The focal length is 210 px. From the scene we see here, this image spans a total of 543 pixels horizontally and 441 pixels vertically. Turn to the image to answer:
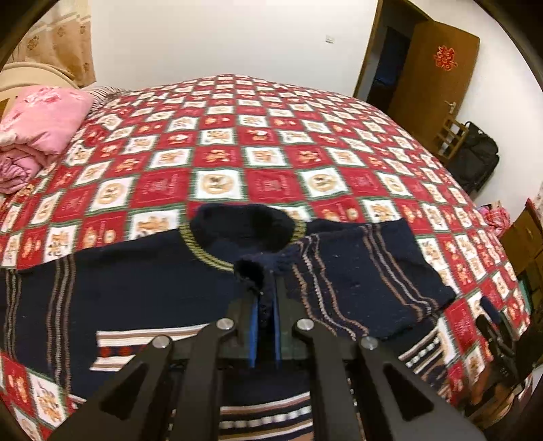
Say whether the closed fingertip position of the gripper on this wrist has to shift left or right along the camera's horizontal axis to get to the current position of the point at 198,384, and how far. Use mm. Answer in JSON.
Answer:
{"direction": "left", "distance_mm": 19}

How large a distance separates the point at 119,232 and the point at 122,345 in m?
0.162

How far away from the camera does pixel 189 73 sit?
1.285 meters

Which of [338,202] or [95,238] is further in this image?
[338,202]

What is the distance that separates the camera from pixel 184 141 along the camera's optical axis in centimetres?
42.4

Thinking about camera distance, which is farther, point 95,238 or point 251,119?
point 251,119

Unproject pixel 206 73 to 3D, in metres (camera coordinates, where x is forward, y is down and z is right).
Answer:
(1.347, -1.354, -0.506)

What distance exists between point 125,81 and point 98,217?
1.709 m

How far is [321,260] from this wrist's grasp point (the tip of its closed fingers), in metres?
0.126

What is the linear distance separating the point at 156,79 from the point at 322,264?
1887mm

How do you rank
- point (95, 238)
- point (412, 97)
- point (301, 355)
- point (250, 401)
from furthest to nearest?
point (412, 97) → point (95, 238) → point (250, 401) → point (301, 355)

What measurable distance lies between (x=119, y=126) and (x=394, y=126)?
1.118 m

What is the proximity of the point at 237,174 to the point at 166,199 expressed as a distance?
135 millimetres

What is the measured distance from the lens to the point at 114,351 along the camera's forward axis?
0.149 m

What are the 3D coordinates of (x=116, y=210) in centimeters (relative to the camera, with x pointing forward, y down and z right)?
(27.0, -3.4, -24.0)

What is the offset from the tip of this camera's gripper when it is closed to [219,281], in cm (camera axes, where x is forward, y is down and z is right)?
(9.9, 2.2, -5.3)

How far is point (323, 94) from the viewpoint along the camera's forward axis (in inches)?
36.96

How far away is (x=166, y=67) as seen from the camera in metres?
1.149

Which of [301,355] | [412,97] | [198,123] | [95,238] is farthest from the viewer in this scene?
[412,97]

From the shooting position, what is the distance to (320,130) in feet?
1.829

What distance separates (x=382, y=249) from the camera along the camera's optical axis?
0.813 ft

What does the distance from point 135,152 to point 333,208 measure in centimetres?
43.4

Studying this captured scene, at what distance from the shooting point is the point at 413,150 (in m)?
0.623

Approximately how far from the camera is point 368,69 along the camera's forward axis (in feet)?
8.393

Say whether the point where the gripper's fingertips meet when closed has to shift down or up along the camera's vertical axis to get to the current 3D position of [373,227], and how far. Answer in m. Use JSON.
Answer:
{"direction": "up", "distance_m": 0.040}

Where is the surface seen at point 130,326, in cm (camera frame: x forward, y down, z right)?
(17.3, 10.3, -14.6)

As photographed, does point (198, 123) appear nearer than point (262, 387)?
No
